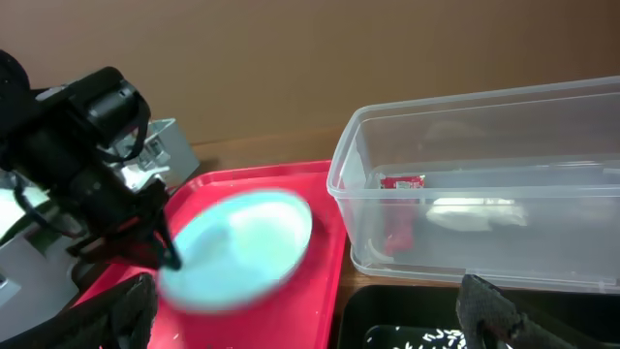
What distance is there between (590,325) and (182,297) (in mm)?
339

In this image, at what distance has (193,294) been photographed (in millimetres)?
327

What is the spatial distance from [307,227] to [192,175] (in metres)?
0.321

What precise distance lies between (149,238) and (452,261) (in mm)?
294

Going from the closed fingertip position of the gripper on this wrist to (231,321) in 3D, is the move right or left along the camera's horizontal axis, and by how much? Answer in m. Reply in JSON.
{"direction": "left", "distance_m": 0.072}

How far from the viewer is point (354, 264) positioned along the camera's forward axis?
1.028ft

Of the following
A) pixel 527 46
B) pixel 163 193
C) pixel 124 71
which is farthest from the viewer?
pixel 124 71

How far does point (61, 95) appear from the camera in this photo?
0.270 meters

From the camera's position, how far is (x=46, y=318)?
360 millimetres

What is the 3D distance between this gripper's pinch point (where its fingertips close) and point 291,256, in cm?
25.1

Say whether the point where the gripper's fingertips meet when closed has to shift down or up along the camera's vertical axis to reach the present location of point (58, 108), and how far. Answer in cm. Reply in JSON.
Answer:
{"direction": "up", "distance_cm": 9.3}

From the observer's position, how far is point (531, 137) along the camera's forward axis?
13.87 inches

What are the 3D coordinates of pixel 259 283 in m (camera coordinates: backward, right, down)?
(-0.320, -0.049, 0.112)

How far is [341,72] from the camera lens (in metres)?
0.564

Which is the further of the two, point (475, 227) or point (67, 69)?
point (67, 69)

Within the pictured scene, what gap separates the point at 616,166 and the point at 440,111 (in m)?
0.190

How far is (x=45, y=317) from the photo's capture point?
35.9cm

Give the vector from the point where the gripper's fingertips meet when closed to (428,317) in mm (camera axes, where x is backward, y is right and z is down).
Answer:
(-145, 94, 76)

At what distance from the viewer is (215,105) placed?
2.172 feet

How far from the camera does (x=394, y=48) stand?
1.716ft

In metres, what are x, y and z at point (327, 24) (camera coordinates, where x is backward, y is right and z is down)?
(-0.526, 0.035, -0.250)

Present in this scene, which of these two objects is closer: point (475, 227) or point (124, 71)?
point (475, 227)

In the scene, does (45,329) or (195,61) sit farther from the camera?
(195,61)

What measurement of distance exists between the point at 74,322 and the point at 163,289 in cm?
31.2

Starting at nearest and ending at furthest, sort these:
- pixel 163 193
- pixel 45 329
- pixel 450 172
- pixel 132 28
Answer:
pixel 45 329
pixel 163 193
pixel 450 172
pixel 132 28

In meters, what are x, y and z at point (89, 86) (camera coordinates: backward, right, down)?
(-0.290, -0.203, -0.081)

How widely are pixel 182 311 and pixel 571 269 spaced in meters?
0.346
